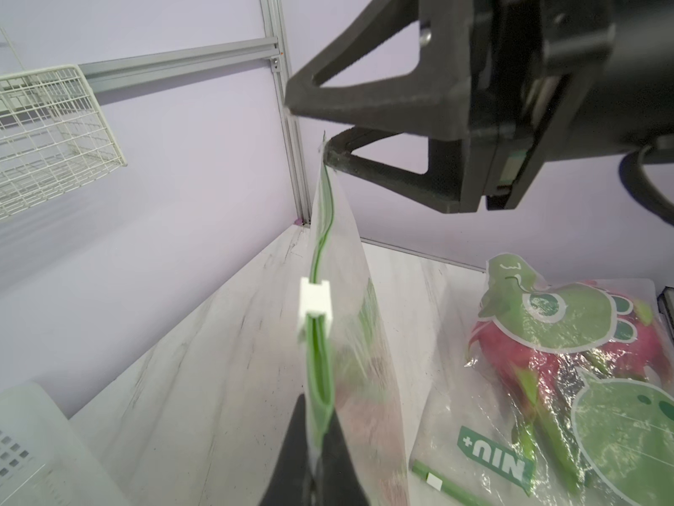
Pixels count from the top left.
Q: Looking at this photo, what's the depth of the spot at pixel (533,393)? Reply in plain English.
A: The spot at pixel (533,393) is at a depth of 32.5 cm.
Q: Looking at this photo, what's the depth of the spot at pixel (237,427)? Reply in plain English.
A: The spot at pixel (237,427) is at a depth of 37.8 cm.
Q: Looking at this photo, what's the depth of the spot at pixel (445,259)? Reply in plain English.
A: The spot at pixel (445,259) is at a depth of 62.9 cm.
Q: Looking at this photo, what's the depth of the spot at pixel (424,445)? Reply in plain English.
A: The spot at pixel (424,445) is at a depth of 35.3 cm.
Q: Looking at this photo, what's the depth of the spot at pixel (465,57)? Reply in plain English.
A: The spot at pixel (465,57) is at a depth of 8.4 cm.
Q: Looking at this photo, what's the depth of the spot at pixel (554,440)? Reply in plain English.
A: The spot at pixel (554,440) is at a depth of 30.4 cm.
